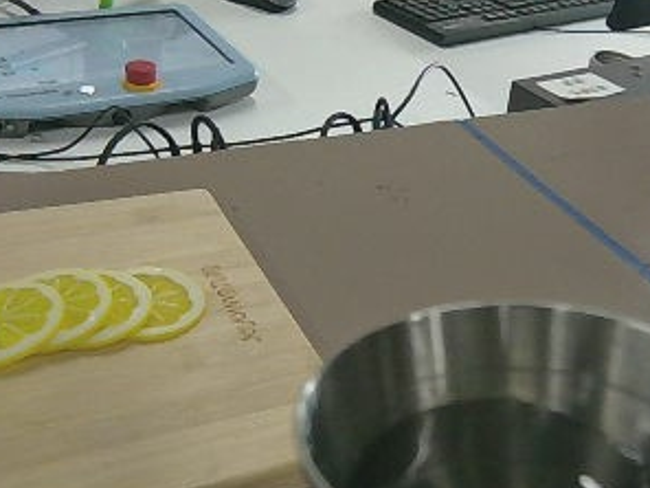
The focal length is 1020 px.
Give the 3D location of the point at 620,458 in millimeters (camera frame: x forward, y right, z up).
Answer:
(151, 44, -32)

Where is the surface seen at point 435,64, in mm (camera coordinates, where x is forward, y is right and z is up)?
(1145, 126, 203)

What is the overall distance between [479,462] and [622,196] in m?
0.581

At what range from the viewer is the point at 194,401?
464mm

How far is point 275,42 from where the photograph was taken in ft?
3.874

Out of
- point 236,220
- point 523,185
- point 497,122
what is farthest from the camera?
point 497,122

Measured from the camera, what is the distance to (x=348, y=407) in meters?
0.147

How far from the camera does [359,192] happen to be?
0.679 meters

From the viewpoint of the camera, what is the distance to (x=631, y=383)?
0.494ft

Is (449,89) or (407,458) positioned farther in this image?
(449,89)

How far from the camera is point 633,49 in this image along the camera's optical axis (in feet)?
4.223

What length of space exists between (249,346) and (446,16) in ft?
2.828

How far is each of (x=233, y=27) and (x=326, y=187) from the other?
584 millimetres

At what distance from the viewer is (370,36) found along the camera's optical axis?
123.3 cm

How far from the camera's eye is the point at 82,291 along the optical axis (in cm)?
50.9

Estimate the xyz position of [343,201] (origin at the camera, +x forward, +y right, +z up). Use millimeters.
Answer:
(665, 12, 28)

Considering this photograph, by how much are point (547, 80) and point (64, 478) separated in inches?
27.14

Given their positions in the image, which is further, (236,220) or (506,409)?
(236,220)

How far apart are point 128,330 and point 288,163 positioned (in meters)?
0.241

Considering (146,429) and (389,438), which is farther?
(146,429)

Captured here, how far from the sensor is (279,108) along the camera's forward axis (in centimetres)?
102.6

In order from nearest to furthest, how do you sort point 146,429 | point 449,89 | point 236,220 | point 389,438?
1. point 389,438
2. point 146,429
3. point 236,220
4. point 449,89

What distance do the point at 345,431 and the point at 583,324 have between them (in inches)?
1.55
